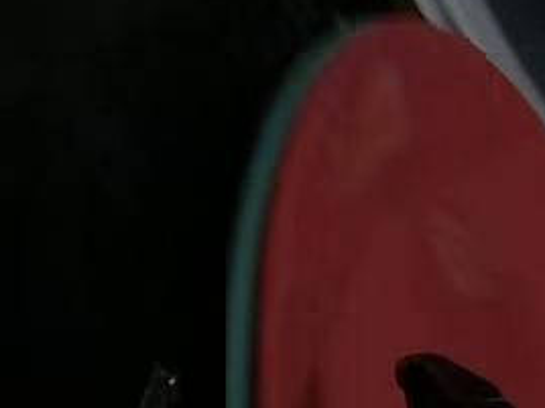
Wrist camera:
Q: Between pixel (460, 189) and pixel (224, 25), which is at greater depth? Tell me briefly.
A: Comparing pixel (224, 25) and pixel (460, 189), the more distant object is pixel (460, 189).
Q: How far back from the lens is pixel (448, 311)? Tell me briefly.
A: Measured from the camera, pixel (448, 311) is 19.9 centimeters away.
Q: What depth does the camera see pixel (238, 220) at? Tell me briefly.
A: Pixel (238, 220) sits 11.7 centimeters from the camera.
